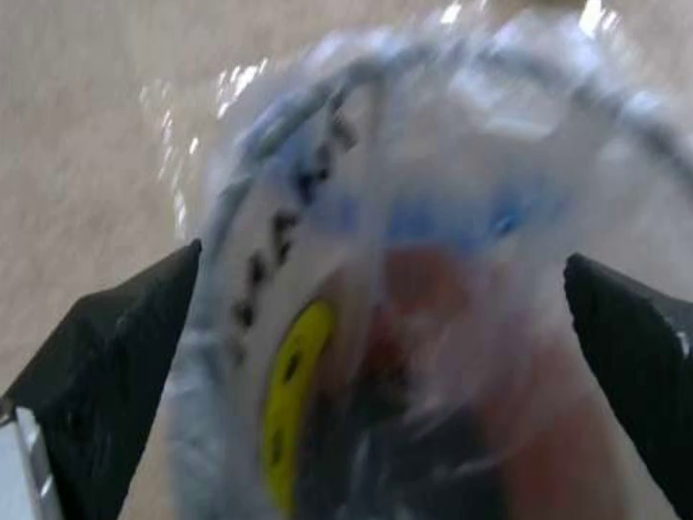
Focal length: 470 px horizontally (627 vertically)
**Question:** Any idea how far the point at 612,15 is from the point at 13,36?
A. 125.4 centimetres B. 30.9 centimetres C. 49.3 centimetres D. 78.6 centimetres
**Answer:** D

**Question:** Does the camera see the point at 595,320 from a shorter distance than the point at 373,12?
A. No B. Yes
**Answer:** B

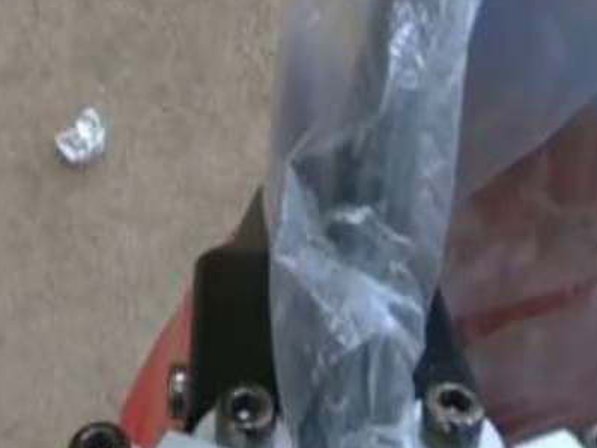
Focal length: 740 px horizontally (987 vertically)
**Question:** Any idea how far the point at 247,75 is from the small crumpled wad at pixel 81,134?
A. 14.2 centimetres B. 28.7 centimetres
**Answer:** A

**Question:** Does the camera see the small crumpled wad at pixel 81,134 from a shorter distance than the point at 12,378?
A. Yes B. No
**Answer:** B

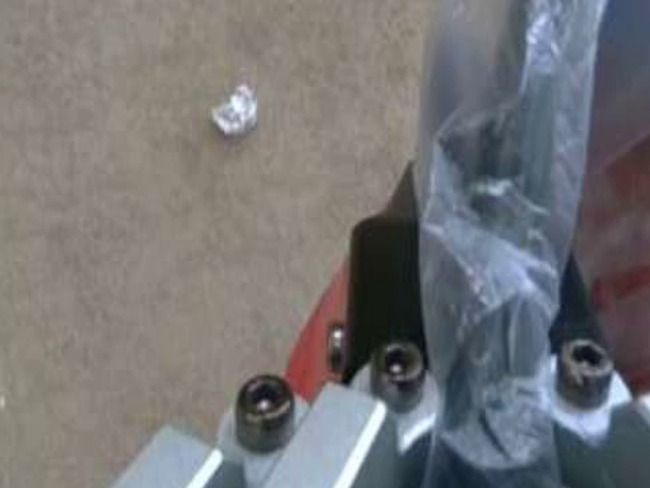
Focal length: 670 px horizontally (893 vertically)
**Question:** Any idea how far the point at 102,195 is from the point at 378,180?
A. 13.6 centimetres B. 20.8 centimetres
**Answer:** B

**Question:** Does the camera see the point at 324,199 from a shorter distance than the point at 3,345?
A. Yes B. No
**Answer:** B

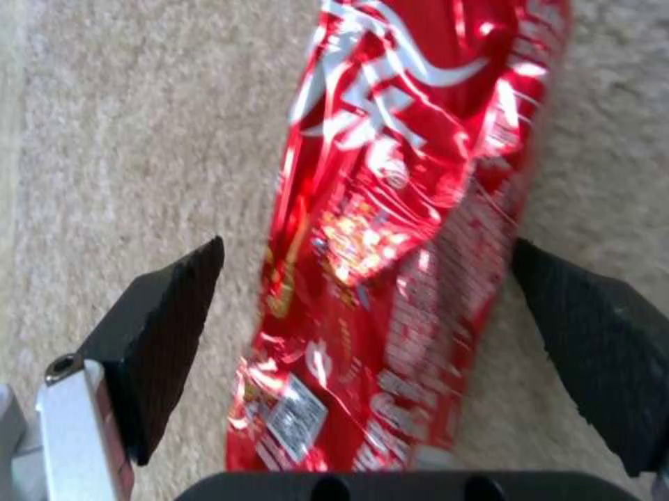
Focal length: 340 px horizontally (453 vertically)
**Question:** Any idea how far the point at 587,74 is from the point at 254,90?
A. 18.6 centimetres B. 11.6 centimetres
**Answer:** B

**Question:** Does the camera see the point at 12,184 from a shorter distance than the point at 237,48?
A. No B. Yes
**Answer:** A

